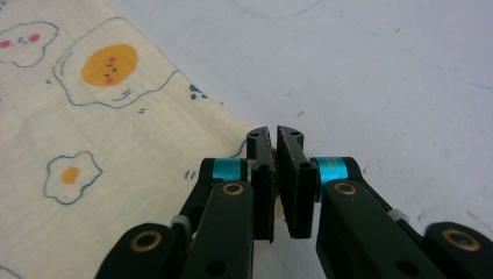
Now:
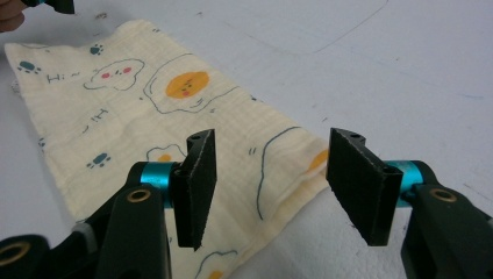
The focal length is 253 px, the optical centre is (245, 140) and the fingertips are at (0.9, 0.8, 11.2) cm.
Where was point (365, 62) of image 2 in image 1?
[357, 32]
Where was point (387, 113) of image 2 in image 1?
[380, 107]
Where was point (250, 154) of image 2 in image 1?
[187, 178]
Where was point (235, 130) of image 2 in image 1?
[169, 141]
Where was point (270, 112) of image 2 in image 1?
[218, 114]
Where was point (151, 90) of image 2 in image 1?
[63, 69]
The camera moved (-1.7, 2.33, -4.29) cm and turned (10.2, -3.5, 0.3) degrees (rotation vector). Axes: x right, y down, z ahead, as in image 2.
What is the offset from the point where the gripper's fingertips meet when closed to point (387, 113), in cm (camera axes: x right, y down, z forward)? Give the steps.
In image 1: (380, 107)
Lens distortion: small
Without the rotation = (380, 107) rotated by (-10.2, 3.5, -0.3) degrees = (399, 151)
Shift in y = 151 − 113 = 38 px
Pixels from centre = 151 − 140 = 11 px
Depth = (focal length × move down − pixels from centre × move ahead) ÷ shift = (253 × 2.33 − 11 × (-4.29)) ÷ 38 = (589.49 − (-47.19)) ÷ 38 = 636.68 ÷ 38 = 16.8 cm
Right of the camera = (x − centre x) × depth ÷ focal length = (387 − 245) × 16.8 ÷ 253 = 9.4 cm
Down from the camera = (y − centre y) × depth ÷ focal length = (113 − 140) × 16.8 ÷ 253 = -1.8 cm
From the fingertips = (right, down, depth) − fingertips = (9.4, -1.8, 16.8) − (0.9, 0.8, 11.2) = (8.5, -2.6, 5.6) cm
Is that point where the fingertips would close? no
